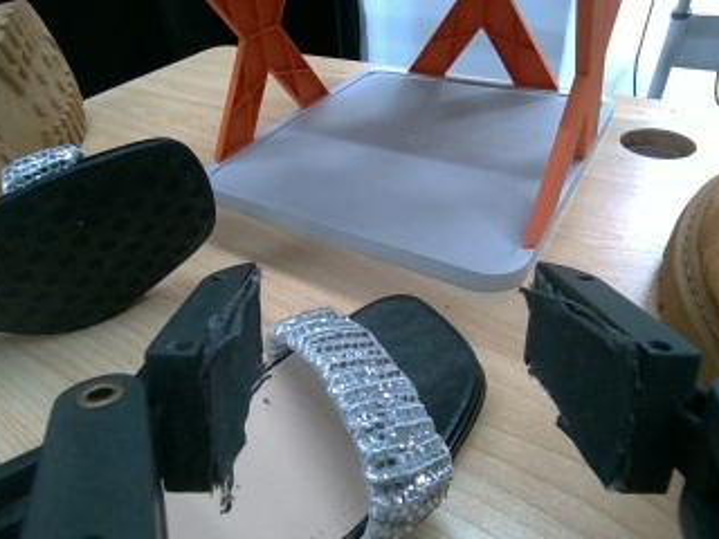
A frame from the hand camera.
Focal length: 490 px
Would you say the spot at pixel 142,37 is behind the spot at pixel 695,506, depth-wise, from the camera's view? Return JSON. -> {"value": true}
How far away does the spot at pixel 632,358 sit from the point where this was shot, in inches? Return JSON. -> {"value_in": 2.8}
As seen in the photo, which lies farther from the camera: the spot at pixel 484,117 or the spot at pixel 632,329? Return JSON. -> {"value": "spot at pixel 484,117"}
Tell which is farther away: the spot at pixel 695,52 or the spot at pixel 645,153. Return JSON. -> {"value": "spot at pixel 695,52"}
